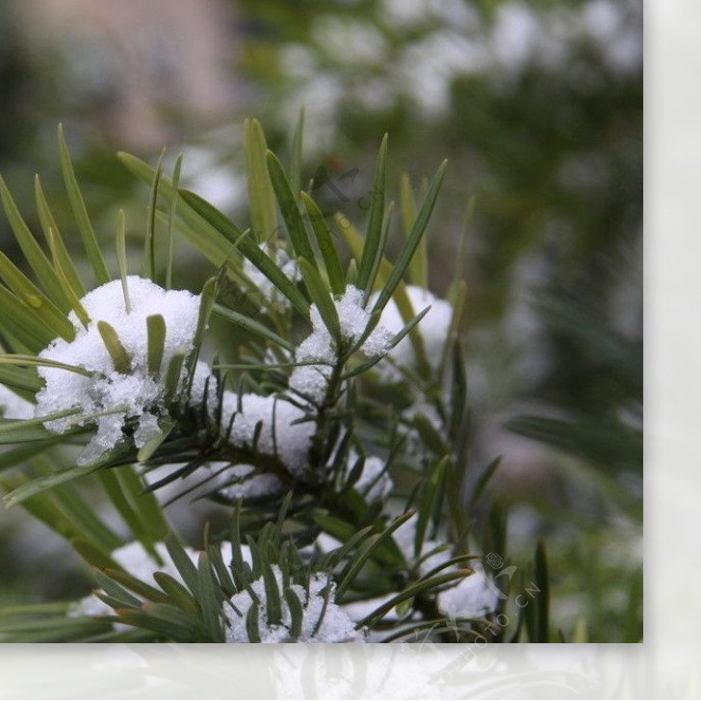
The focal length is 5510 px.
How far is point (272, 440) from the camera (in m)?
1.248
